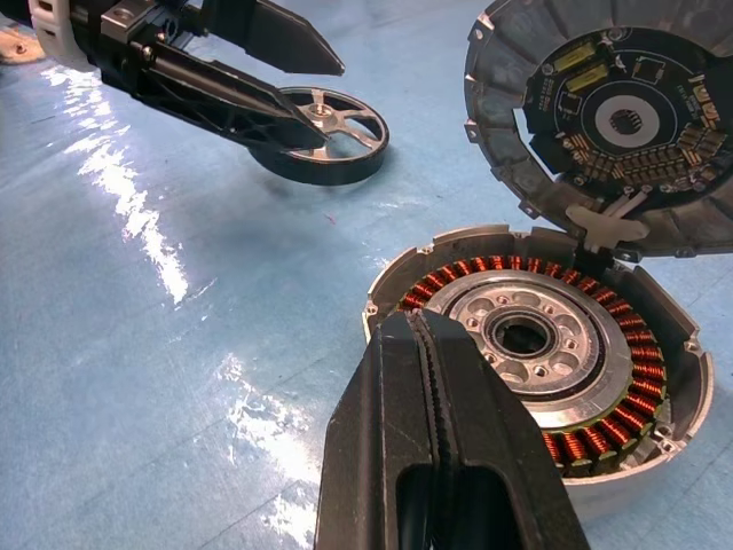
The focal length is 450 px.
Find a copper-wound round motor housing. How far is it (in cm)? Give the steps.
Position in the image: (614, 380)
Edges: (431, 241), (681, 450)
Size in pixels = sqrt((681 - 431)^2 + (450 - 241)^2) = 326 px
Real size: about 9.4 cm
Depth = focal length * real size / size in pixels = 450 * 9.4 / 326 = 13.0 cm
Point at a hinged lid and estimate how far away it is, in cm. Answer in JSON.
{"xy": [622, 157], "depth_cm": 12.7}
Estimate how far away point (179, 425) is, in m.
0.154
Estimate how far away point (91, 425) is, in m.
0.155
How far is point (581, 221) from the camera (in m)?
0.148
